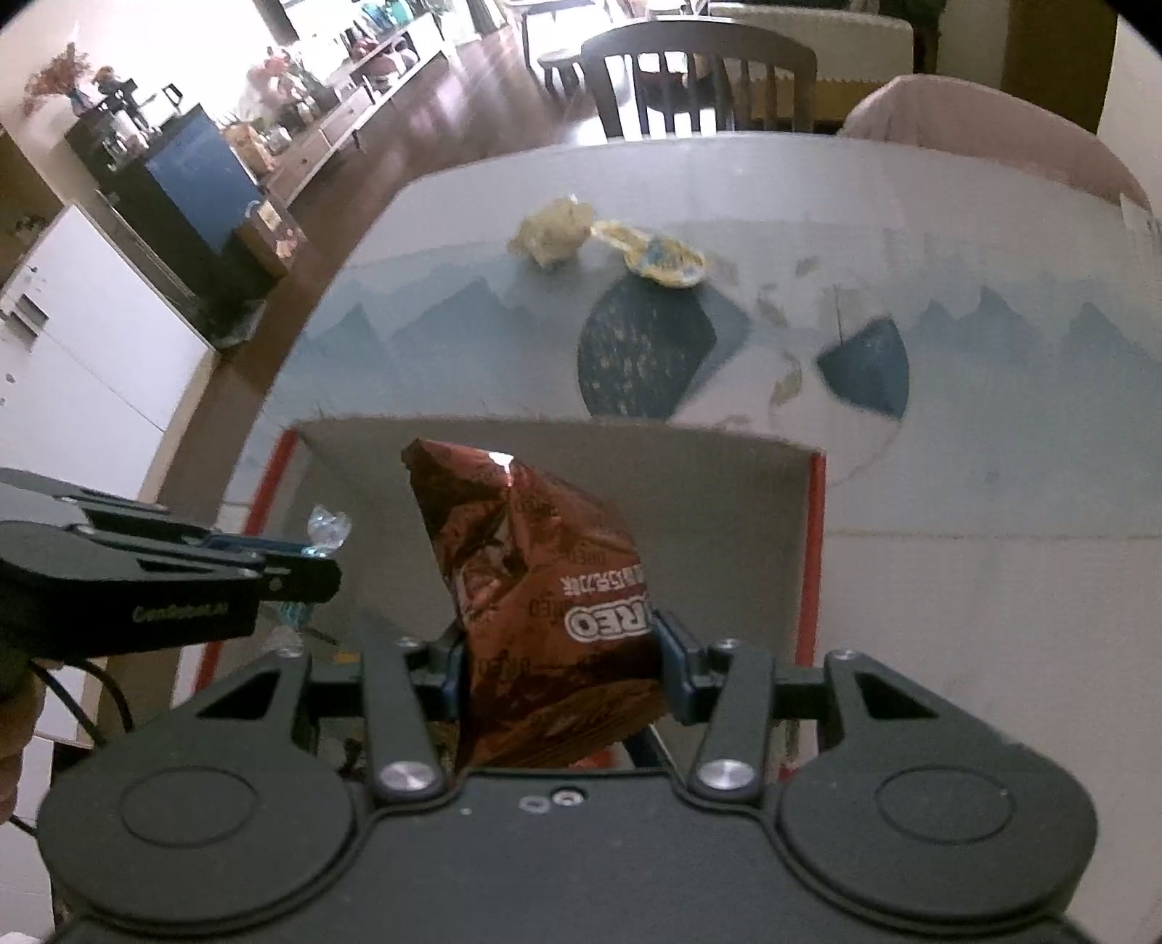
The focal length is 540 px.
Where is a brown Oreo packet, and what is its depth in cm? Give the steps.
Pixel: (545, 582)
Endpoints: (455, 610), (643, 577)
Apparent size = sqrt((643 - 455)^2 + (610 - 577)^2) = 191 px
Real size ≈ 4.5 cm
Depth = focal length * real size / apparent size = 540 * 4.5 / 191 = 12.7 cm
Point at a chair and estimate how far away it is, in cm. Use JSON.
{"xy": [698, 73], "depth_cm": 153.0}
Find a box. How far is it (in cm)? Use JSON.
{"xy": [727, 494], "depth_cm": 23.9}
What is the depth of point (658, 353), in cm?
36.9
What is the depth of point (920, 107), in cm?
49.4
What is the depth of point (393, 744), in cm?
6.3
